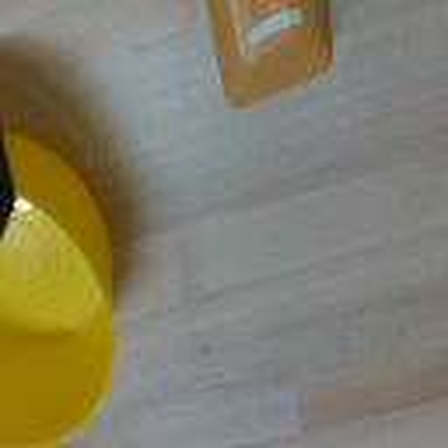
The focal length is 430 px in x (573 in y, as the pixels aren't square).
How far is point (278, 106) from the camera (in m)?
0.201
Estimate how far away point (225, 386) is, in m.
0.276
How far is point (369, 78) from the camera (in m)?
0.197
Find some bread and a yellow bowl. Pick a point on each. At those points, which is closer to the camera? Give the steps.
Bread: pixel (267, 43), depth ≈ 16.6 cm
Yellow bowl: pixel (43, 299), depth ≈ 23.7 cm
Compare the depths: 16.6 < 23.7
Closer: bread
